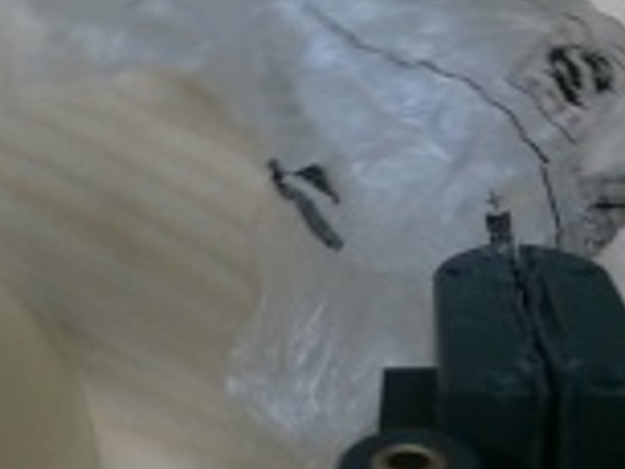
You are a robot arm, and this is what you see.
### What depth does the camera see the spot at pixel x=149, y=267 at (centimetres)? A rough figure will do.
About 17 centimetres.

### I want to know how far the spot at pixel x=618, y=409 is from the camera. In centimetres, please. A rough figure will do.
About 7 centimetres.

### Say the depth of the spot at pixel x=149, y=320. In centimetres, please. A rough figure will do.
About 17 centimetres.

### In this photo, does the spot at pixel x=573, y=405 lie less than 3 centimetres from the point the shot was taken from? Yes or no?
No.

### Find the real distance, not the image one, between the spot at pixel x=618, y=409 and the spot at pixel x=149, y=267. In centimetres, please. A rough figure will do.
About 12 centimetres.

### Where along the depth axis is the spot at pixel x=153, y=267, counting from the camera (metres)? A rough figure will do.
About 0.17 metres.

